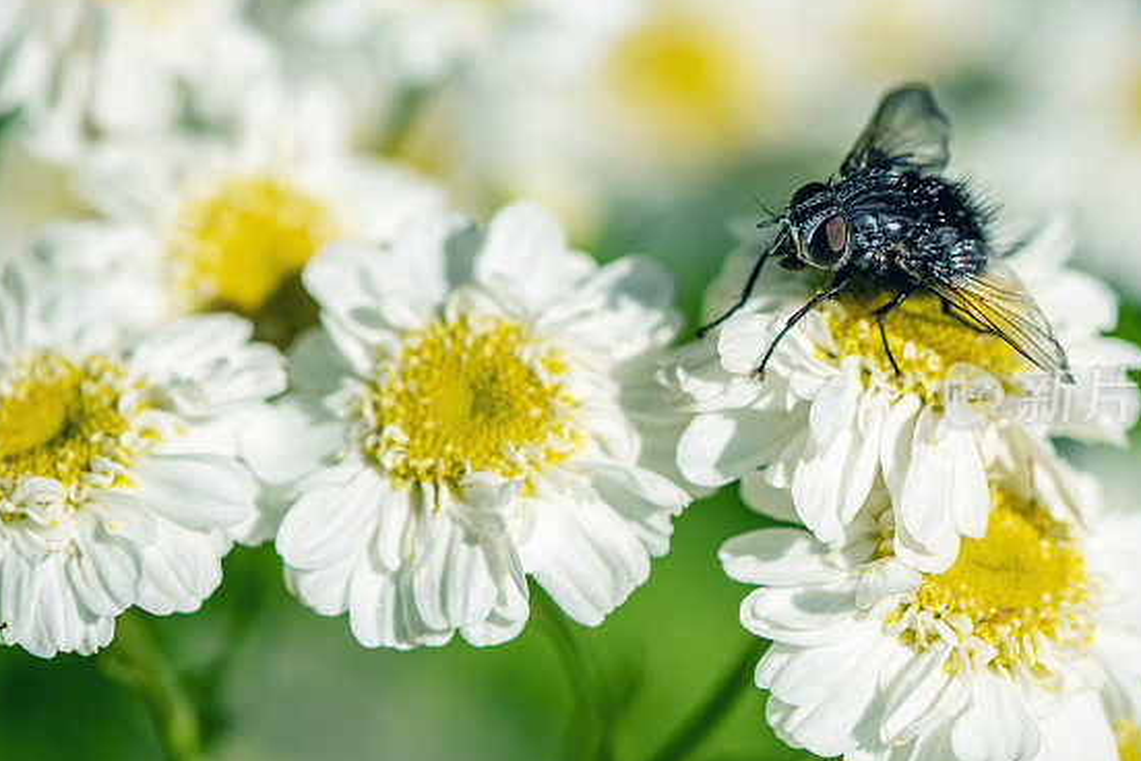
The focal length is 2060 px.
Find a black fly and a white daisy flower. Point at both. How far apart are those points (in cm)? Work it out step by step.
Black fly: pixel (904, 234), depth ≈ 8.2 cm
White daisy flower: pixel (898, 416), depth ≈ 7.8 cm
Difference across the image ≈ 0.7 cm
Depth difference = 8.2 - 7.8 = 0.4 cm
Distance = √(difference across the image² + depth difference²) = √(0.7² + 0.4²) = 0.8 cm
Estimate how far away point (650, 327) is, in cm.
8.1
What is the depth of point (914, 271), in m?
0.08
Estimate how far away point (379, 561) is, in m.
0.08
